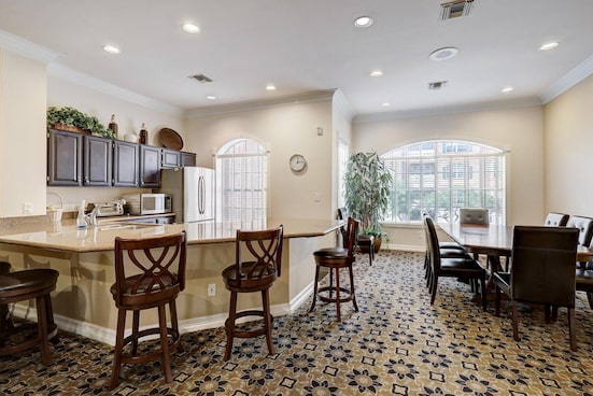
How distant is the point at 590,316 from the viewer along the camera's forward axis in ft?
10.3

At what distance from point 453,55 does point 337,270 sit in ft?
10.2

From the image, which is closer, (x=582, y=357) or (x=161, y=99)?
(x=582, y=357)

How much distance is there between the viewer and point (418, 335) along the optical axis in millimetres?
2737

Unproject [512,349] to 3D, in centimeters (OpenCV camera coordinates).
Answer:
(181, 126, 250)

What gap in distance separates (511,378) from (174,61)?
477 cm

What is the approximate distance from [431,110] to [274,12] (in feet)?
14.6

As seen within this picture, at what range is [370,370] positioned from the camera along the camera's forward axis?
7.22 ft

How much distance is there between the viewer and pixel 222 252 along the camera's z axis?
2792 mm

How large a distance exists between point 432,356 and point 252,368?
1.43 metres

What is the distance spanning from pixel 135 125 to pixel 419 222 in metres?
6.01

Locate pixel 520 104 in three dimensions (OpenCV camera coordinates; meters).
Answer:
(4.22, -1.77, 5.45)

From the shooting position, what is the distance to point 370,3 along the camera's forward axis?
2.62 m

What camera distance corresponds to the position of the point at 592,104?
156 inches

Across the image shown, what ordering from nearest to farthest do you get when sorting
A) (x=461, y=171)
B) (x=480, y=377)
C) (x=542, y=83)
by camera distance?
(x=480, y=377) → (x=542, y=83) → (x=461, y=171)

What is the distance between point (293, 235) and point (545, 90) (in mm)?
5336

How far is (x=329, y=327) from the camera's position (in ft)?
9.35

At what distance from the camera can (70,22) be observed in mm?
2864

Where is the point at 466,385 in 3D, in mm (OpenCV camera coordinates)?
(1157, 1276, 2038)

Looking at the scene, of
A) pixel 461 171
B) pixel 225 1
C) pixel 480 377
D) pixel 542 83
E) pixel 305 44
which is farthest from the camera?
pixel 461 171

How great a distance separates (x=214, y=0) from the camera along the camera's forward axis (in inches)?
101

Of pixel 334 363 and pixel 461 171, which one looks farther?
pixel 461 171

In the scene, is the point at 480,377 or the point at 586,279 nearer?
the point at 480,377
